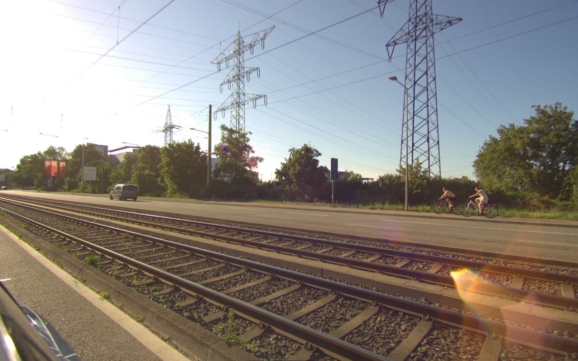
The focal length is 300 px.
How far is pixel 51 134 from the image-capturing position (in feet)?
81.8

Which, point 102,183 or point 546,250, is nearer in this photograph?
point 546,250

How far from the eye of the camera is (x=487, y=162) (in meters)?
25.6

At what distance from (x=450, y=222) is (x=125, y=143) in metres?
49.1

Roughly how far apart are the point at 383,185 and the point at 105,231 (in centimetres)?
2038

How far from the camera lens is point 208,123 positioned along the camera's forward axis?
37.3 meters

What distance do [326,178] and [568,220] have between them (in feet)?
57.0

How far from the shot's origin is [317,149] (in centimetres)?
2906

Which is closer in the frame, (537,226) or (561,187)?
(537,226)

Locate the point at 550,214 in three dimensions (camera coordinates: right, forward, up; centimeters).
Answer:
(1440, 1628, -183)

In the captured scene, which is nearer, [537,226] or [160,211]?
[537,226]

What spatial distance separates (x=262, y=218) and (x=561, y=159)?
24834mm

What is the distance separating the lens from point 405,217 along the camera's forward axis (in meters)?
16.7

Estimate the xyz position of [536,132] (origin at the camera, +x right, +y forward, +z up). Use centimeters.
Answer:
(1999, 2380, 359)

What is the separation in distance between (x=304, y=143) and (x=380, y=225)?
1850 cm

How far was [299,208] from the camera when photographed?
23200 mm

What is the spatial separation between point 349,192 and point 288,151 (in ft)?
23.9

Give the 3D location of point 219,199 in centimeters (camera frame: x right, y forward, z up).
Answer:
(-759, 3511, -226)

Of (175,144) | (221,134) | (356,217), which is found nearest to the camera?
(356,217)

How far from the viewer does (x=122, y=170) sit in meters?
72.5

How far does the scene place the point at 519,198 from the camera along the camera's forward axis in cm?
2080

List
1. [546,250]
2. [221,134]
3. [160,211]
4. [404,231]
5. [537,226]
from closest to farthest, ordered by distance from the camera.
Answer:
1. [546,250]
2. [404,231]
3. [537,226]
4. [160,211]
5. [221,134]

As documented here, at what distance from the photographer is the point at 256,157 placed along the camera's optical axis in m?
37.4
